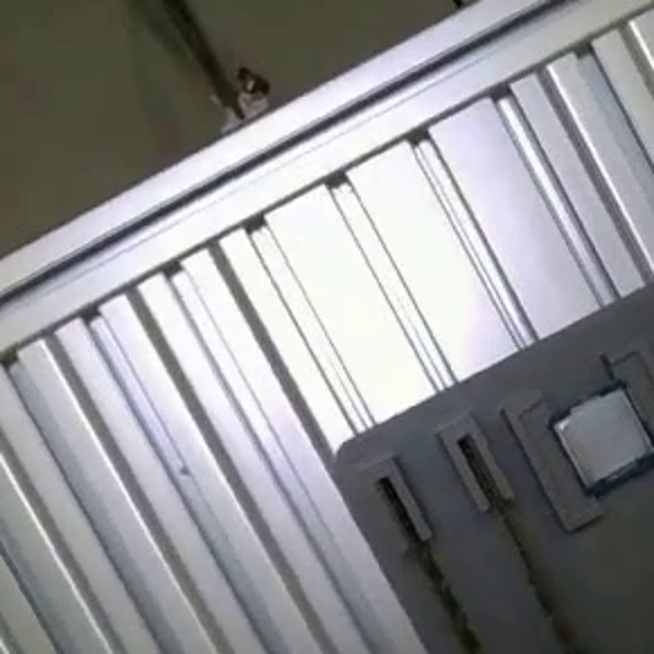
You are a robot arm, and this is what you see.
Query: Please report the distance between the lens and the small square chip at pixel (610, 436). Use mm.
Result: 362 mm
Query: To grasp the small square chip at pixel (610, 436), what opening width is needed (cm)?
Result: 3.3 cm
